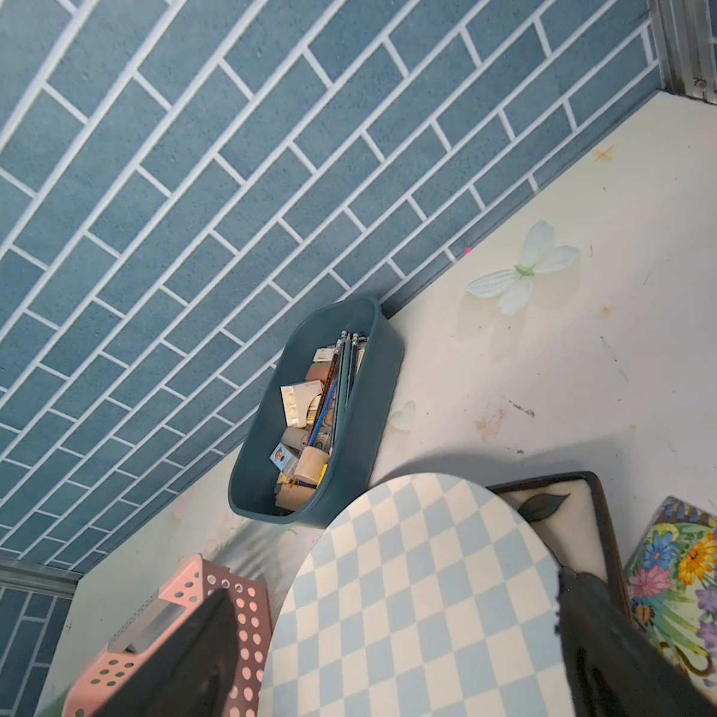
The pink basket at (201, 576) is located 34.2 cm from the end effector's fingertips.
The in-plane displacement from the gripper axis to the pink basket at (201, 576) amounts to 17.2 cm left and 23.0 cm down.
